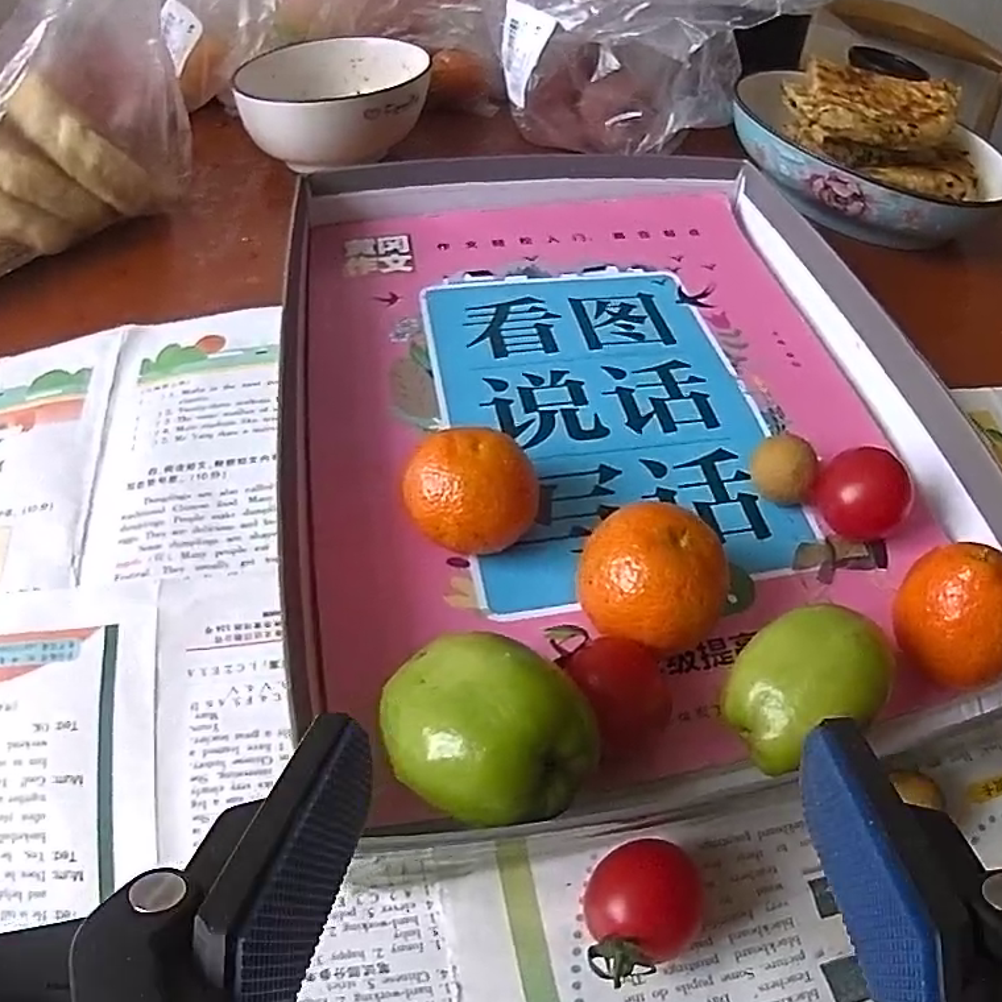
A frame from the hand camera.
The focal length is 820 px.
In the camera image, is the cherry tomato at column 641, row 899 up or down from the small brown longan?
Answer: Down
Up or down in the image: which way must the small brown longan move to reach the green fruit at column 487, row 728?
Answer: Down
Along the horizontal axis of the image, is the cherry tomato at column 641, row 899 left or right of the green fruit at column 487, row 728?
Answer: Right
Considering the gripper fingers open to 7 cm, is the green fruit at column 487, row 728 too wide to fit between them? Return a boolean.
Answer: False
To get to the small brown longan in this view, which way must the green fruit at column 487, row 728 slide, left or right?
Answer: Right
